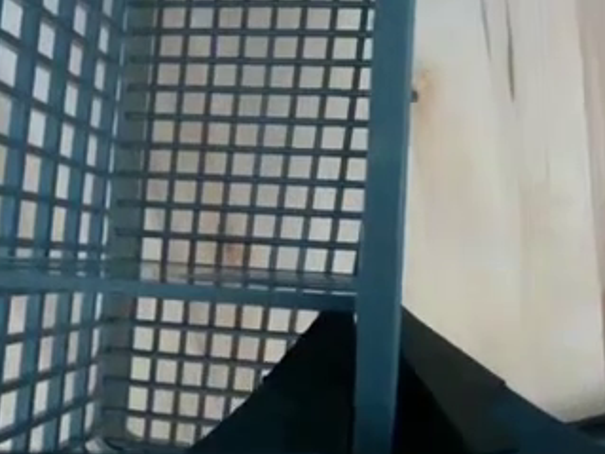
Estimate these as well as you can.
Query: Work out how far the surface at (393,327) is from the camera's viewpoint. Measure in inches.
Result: It's about 2.7 inches away.
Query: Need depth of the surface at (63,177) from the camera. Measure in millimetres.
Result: It's roughly 232 millimetres from the lens.
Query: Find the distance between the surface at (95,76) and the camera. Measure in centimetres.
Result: Roughly 23.3 centimetres.
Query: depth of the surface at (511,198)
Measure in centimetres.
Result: Roughly 34.6 centimetres.
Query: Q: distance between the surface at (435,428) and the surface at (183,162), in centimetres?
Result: It comes to 20.9 centimetres.
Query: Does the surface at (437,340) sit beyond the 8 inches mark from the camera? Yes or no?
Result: no
